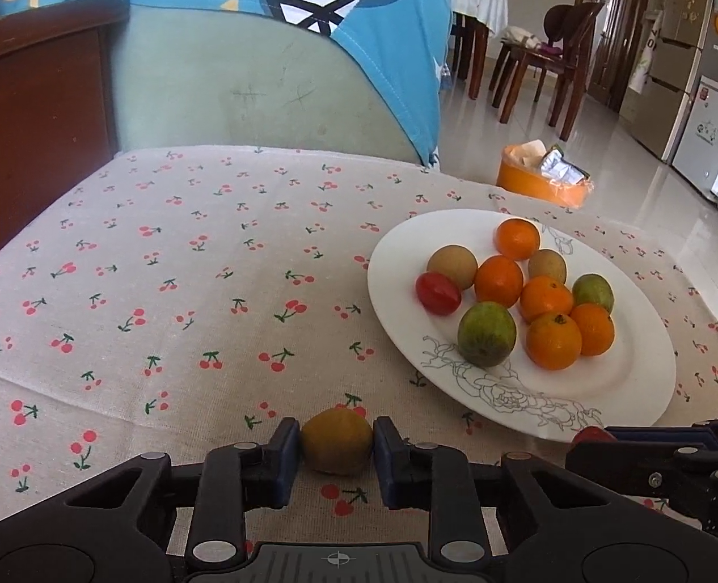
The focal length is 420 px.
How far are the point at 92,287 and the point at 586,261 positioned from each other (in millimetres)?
336

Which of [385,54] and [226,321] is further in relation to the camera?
[385,54]

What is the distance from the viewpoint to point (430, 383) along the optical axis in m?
0.198

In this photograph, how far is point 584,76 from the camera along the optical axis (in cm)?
173.5

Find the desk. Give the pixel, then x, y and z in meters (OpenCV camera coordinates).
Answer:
(157, 296), at (-0.111, 0.001, 0.216)

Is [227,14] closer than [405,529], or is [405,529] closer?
[405,529]

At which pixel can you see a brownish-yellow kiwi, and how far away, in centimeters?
[336,448], 13.5 centimeters

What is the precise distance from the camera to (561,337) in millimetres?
196

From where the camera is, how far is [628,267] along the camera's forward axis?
318 millimetres

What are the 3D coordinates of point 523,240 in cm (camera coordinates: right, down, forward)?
(11.2, -3.6, 27.2)

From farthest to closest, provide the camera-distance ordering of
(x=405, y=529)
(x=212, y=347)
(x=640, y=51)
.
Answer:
(x=640, y=51)
(x=212, y=347)
(x=405, y=529)

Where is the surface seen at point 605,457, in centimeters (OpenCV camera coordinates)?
(8.4, 5.4, 11.8)

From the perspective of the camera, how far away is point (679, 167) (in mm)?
2171

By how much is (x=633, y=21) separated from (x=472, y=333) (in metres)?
5.013

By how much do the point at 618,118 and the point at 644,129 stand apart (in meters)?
0.791

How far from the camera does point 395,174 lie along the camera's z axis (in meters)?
0.368

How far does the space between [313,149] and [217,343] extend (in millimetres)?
242

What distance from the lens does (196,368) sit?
0.601ft

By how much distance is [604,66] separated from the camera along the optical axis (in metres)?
3.667
